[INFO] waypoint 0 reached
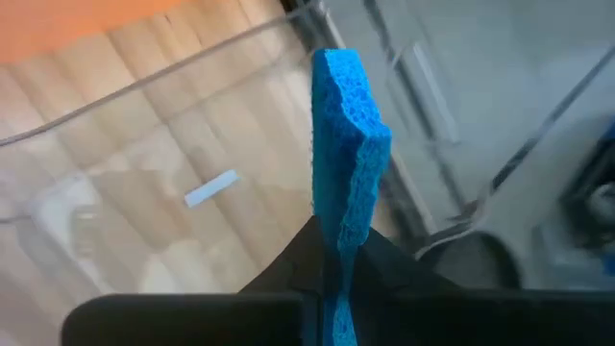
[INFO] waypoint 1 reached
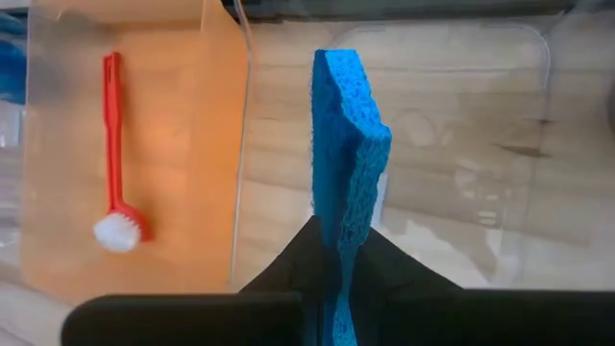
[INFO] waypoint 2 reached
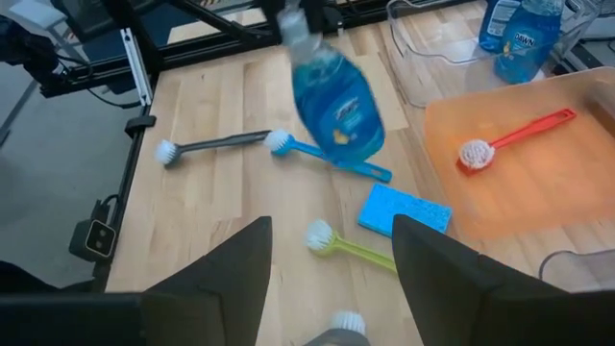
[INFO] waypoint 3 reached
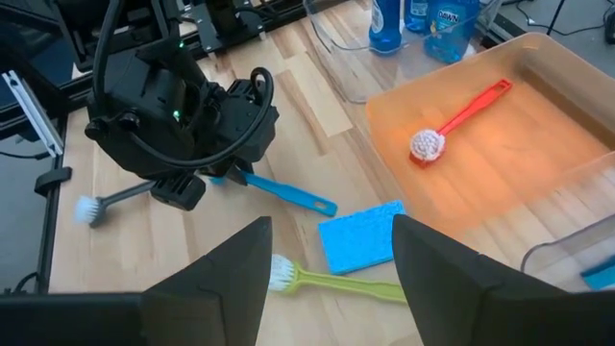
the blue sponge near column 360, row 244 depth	35.1cm
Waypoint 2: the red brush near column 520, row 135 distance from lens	43.0cm
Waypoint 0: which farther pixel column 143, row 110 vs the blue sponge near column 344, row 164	Pixel column 143, row 110
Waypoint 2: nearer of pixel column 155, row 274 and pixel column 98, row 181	Pixel column 155, row 274
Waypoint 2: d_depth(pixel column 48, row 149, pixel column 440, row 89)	145.6cm
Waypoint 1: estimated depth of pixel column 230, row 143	27.3cm
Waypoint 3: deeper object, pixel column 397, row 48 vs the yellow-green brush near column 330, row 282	Pixel column 397, row 48
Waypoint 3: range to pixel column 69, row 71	71.0cm
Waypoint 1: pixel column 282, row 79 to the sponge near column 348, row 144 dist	19.7cm
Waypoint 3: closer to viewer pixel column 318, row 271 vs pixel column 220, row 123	Pixel column 220, row 123
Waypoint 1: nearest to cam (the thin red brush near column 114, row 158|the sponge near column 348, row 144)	The sponge
